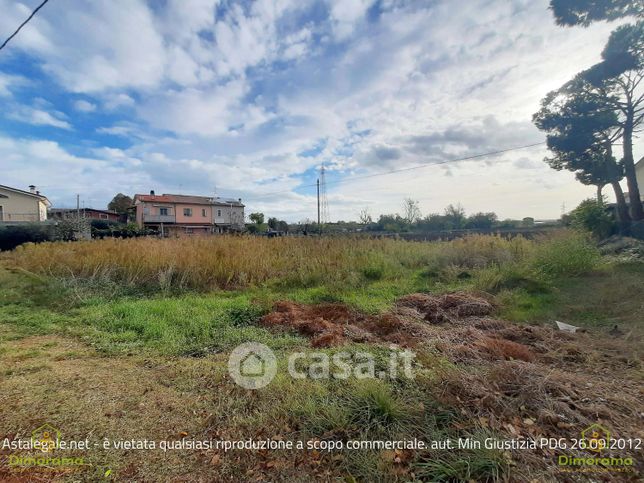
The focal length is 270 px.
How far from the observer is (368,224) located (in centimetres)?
2638

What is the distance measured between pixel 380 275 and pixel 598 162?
1292cm

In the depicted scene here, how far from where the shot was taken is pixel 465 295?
5.29 metres

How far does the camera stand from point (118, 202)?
43594 mm

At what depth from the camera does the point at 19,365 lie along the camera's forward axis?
9.09 feet

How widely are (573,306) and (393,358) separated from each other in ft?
14.0

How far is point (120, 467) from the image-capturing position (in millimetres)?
1587

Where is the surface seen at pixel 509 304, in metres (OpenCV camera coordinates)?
(3.50, 1.18, 5.06)

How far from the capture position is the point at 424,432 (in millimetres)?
1752

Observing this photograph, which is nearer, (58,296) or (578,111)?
(58,296)

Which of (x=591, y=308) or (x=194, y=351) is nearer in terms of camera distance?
(x=194, y=351)

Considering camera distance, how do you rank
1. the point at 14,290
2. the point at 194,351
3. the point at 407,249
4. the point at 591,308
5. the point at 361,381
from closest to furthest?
the point at 361,381 → the point at 194,351 → the point at 591,308 → the point at 14,290 → the point at 407,249

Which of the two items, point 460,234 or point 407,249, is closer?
point 407,249

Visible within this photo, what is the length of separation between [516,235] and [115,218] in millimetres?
47740

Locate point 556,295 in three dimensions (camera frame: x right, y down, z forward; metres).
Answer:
(4.79, 1.10, 5.53)

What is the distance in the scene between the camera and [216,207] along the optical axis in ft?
131

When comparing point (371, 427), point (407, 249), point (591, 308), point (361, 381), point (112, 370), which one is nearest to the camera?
point (371, 427)

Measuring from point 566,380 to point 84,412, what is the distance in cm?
371

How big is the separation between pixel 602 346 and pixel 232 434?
4003 mm

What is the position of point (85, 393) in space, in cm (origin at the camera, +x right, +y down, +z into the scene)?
(-199, 128, 228)

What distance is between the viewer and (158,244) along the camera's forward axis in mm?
7980

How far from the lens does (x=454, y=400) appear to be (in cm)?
194

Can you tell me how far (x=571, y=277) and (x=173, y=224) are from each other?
38.9 metres
